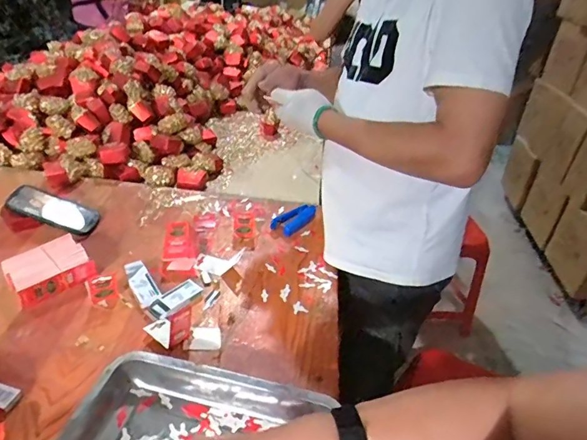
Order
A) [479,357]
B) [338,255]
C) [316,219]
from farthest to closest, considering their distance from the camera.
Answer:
[479,357] > [316,219] > [338,255]

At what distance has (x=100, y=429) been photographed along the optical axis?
599mm

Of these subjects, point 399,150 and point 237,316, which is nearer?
point 399,150

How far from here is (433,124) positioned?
63.4cm

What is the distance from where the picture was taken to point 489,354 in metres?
1.722

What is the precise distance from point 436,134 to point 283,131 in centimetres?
82.0

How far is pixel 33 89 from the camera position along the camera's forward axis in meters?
1.276

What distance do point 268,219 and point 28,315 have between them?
0.498 metres

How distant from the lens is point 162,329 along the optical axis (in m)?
0.721

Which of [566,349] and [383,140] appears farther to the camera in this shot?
[566,349]

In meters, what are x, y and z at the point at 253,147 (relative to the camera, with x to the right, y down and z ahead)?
(-0.120, -0.220, 1.350)

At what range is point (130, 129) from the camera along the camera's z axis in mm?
1184

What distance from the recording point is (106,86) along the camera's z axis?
1.192 metres

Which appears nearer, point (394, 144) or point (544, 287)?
point (394, 144)

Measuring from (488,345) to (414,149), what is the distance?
1.343 m

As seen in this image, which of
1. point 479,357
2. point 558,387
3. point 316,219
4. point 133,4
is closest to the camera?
point 558,387

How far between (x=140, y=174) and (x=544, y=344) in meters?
1.672

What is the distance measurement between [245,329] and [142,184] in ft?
1.712

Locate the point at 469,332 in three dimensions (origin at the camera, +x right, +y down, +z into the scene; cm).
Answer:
(68.1, 43.7, 173.0)

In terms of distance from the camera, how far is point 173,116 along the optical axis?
1188 millimetres

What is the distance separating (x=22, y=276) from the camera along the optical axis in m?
0.740

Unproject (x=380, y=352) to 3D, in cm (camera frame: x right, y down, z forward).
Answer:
(17.9, 27.2, 91.5)

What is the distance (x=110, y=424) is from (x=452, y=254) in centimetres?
61.8
